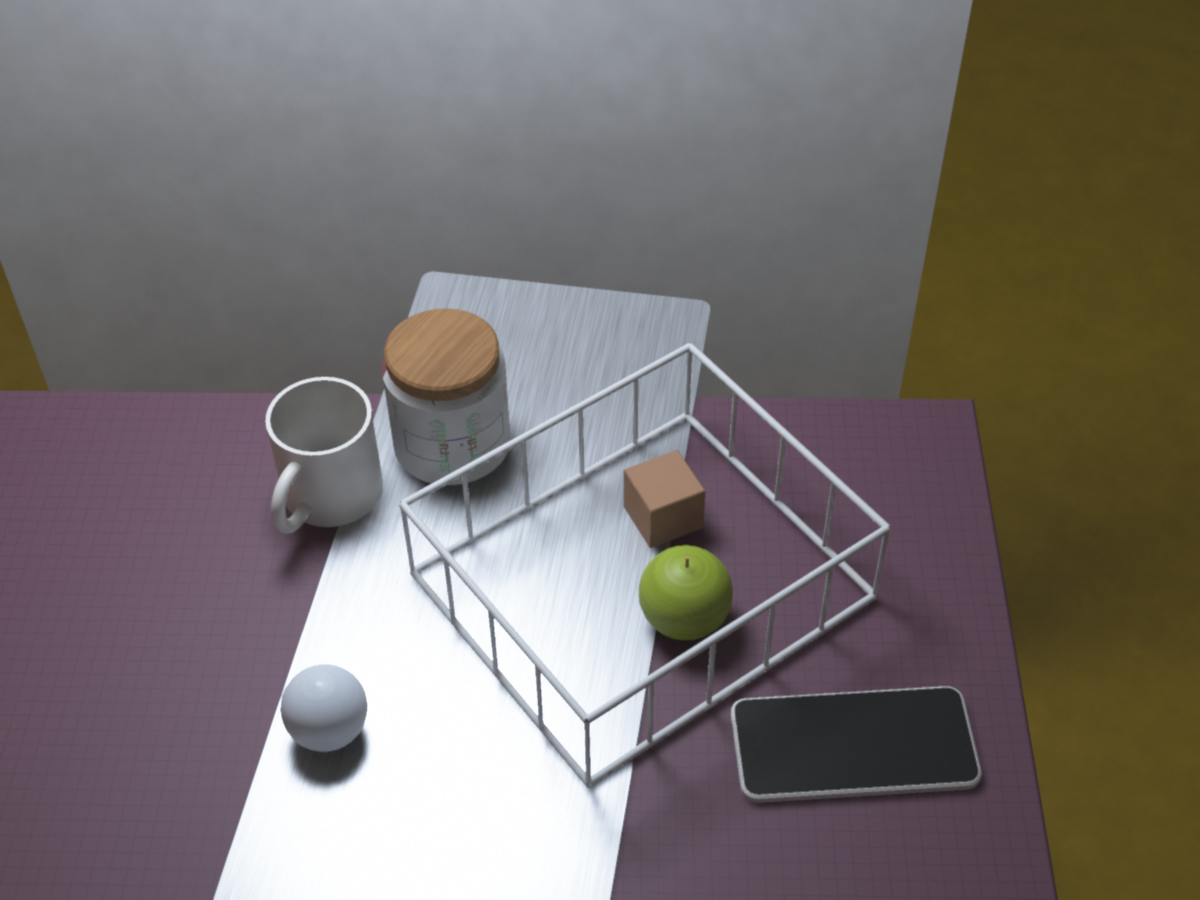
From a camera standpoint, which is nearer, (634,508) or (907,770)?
(907,770)

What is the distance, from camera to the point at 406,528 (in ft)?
3.839

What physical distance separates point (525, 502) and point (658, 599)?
0.154 m

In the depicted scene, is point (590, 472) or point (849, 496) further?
point (590, 472)

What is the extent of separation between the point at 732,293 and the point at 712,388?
0.137 meters

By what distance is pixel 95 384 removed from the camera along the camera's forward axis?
1.773m

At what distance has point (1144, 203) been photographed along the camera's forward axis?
2.885 metres

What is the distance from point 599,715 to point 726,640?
0.165 meters

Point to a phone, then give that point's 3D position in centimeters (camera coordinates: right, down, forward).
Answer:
(854, 744), at (16.7, 19.3, 111.2)

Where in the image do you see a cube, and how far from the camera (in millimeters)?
(663, 498), 1201 millimeters

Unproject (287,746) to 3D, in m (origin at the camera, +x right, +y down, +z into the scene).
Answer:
(-0.207, 0.196, 1.121)

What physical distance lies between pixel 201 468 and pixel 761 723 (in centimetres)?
47.0

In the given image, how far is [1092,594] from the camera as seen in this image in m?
2.352

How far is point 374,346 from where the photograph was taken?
1721mm

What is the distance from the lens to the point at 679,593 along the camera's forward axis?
1133 millimetres

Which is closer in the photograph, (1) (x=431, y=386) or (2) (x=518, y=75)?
(1) (x=431, y=386)

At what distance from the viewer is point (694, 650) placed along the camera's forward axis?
3.510 feet

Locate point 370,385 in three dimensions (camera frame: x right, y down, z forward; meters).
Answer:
(-0.239, -0.067, 1.765)

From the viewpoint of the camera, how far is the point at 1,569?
122.2cm
